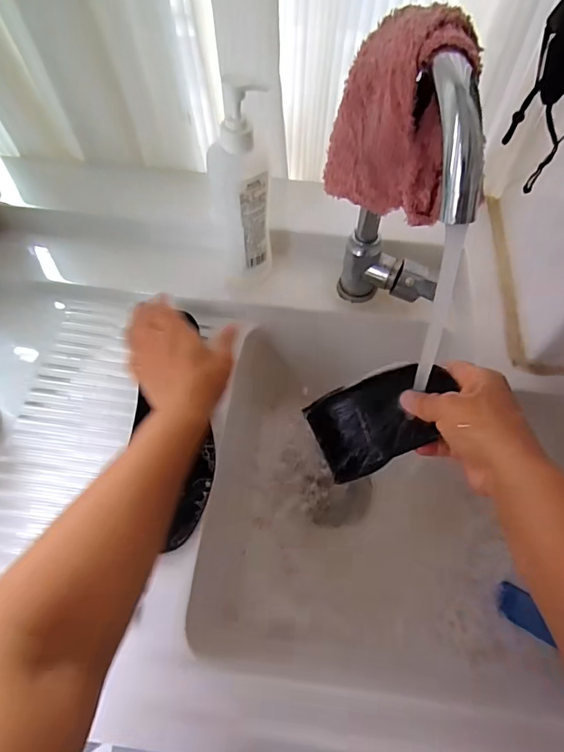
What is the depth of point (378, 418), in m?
0.41
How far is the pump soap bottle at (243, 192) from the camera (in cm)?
49.2
